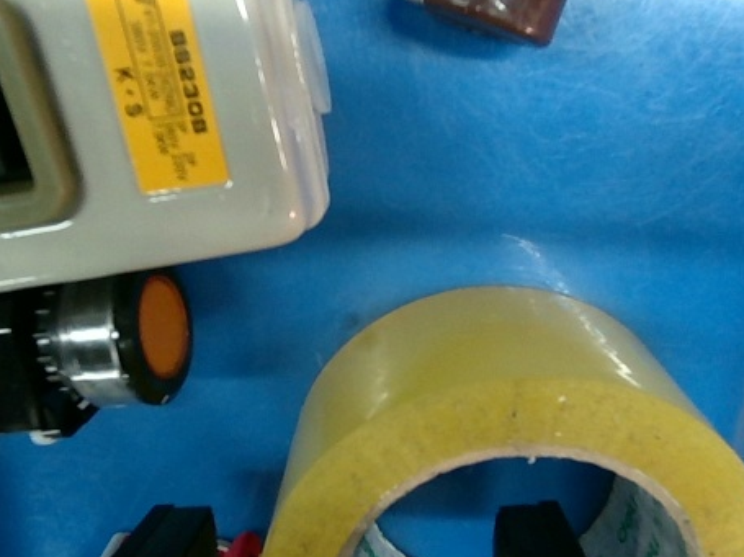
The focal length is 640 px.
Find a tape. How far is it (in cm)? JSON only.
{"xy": [473, 374], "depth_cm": 11.8}
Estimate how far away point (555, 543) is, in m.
0.128
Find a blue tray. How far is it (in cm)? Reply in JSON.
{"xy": [694, 169], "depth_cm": 14.7}
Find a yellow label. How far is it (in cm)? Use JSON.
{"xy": [141, 10], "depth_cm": 8.9}
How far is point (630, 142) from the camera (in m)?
0.145
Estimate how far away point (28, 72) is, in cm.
9.0
